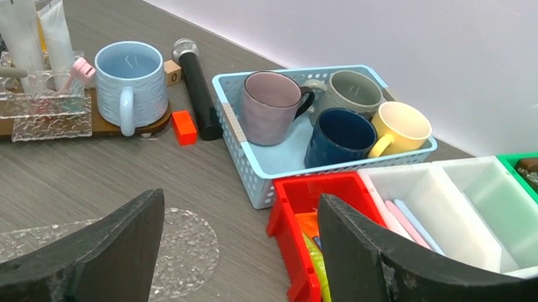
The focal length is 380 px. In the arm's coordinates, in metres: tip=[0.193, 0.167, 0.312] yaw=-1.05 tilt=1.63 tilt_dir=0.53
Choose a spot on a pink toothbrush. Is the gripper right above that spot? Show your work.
Pink toothbrush: pixel (82, 68)
Going straight down, the gripper lands: below the picture
Error right in the picture ≈ -0.150 m
Error up in the picture ≈ 0.245 m
Picture right, in the arm's axes = (cos(yaw), sin(yaw)) = (cos(-1.05), sin(-1.05)) = (0.498, -0.867)
Picture up, in the arm's axes = (-sin(yaw), cos(yaw)) = (0.867, 0.498)
Move = error right * picture right + error up * picture up = -0.150 * (0.498, -0.867) + 0.245 * (0.867, 0.498) = (0.138, 0.252) m
Goal = tip + move = (0.193, 0.167) + (0.138, 0.252) = (0.331, 0.419) m
Length of the move = sqrt(0.138^2 + 0.252^2) = 0.287 m
Lined up (within 0.02 m)? 0.287 >= 0.02, so no
